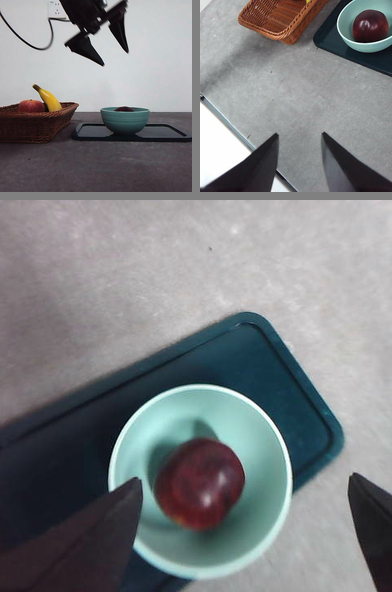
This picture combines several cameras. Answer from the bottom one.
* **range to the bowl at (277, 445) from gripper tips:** 15 cm
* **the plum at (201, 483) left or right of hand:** Left
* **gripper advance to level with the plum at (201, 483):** 10 cm
